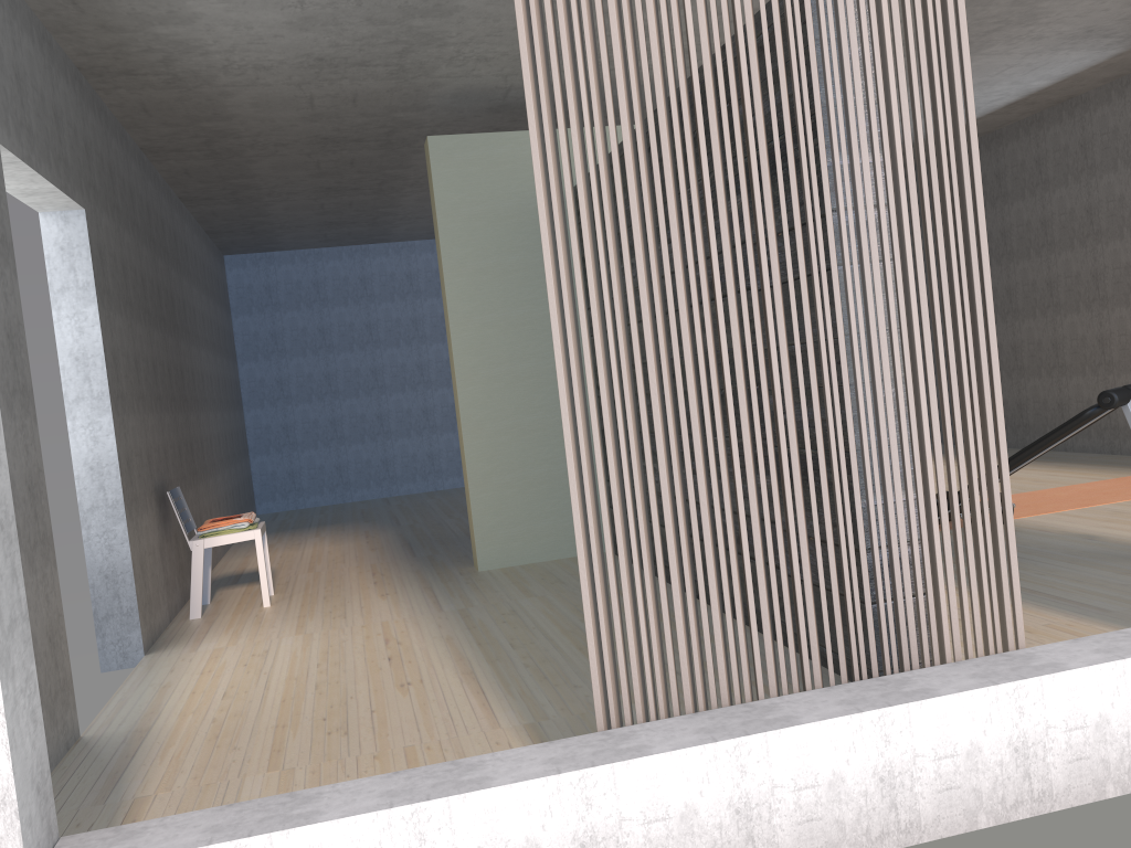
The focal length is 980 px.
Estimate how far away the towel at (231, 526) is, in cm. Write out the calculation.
Opposite edges: (196, 531), (258, 520)
Real size ≈ 35.2 cm
Apparent size = √((258 - 196)² + (531 - 520)²) = 63 px
Distance from the camera = focal length × real size / apparent size = 980 × 35.2 / 63 = 547.6 cm
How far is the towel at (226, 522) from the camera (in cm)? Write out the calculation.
Opposite edges: (197, 528), (256, 517)
Real size ≈ 33.2 cm
Apparent size = √((256 - 197)² + (528 - 517)²) = 60 px
Distance from the camera = focal length × real size / apparent size = 980 × 33.2 / 60 = 542.3 cm
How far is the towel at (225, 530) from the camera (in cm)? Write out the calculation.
Opposite edges: (198, 536), (258, 524)
Real size ≈ 34.4 cm
Apparent size = √((258 - 198)² + (536 - 524)²) = 61 px
Distance from the camera = focal length × real size / apparent size = 980 × 34.4 / 61 = 552.7 cm
